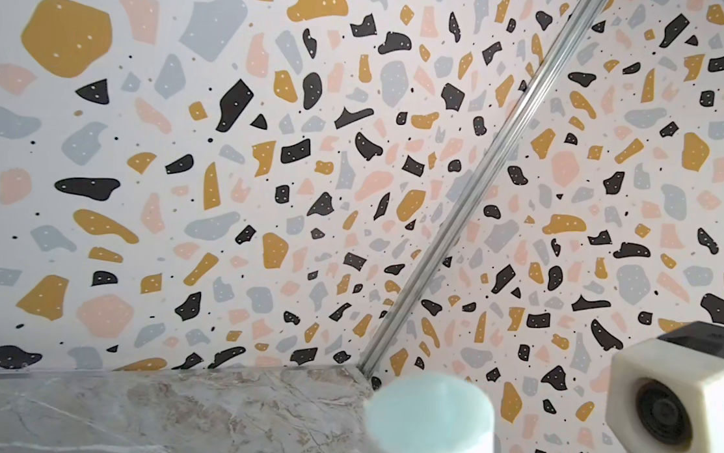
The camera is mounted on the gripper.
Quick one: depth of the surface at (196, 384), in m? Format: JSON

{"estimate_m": 0.634}

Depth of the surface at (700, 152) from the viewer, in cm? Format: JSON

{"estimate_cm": 61.9}

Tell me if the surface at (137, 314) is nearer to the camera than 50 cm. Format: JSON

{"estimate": false}

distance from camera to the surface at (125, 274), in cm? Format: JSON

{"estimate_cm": 56.7}

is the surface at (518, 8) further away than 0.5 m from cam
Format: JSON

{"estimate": true}

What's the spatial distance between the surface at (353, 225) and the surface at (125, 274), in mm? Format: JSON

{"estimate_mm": 310}

